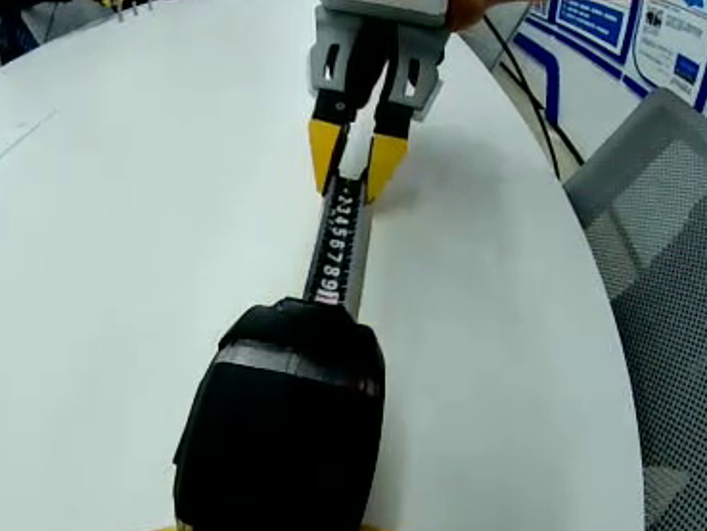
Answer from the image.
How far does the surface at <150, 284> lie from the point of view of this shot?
Roughly 0.202 meters
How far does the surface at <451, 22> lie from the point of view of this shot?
Roughly 0.235 meters
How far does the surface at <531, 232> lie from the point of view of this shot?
Roughly 0.287 meters
